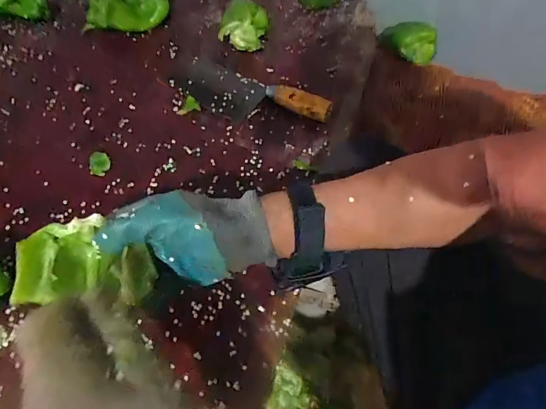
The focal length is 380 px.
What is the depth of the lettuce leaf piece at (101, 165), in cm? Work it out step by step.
Edge pixels: (100, 151), (100, 176)
Physical span parallel to the image plane ≈ 3.3 cm
Apparent span = 176 - 151 = 25 px
Depth = focal length * physical span / apparent span = 380 * 3.3 / 25 = 50.2 cm
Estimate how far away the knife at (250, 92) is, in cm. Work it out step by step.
Edge pixels: (176, 74), (327, 119)
Physical span parallel to the image plane ≈ 22.9 cm
Apparent span = sqrt((327 - 176)^2 + (119 - 74)^2) = 158 px
Depth = focal length * physical span / apparent span = 380 * 22.9 / 158 = 55.1 cm
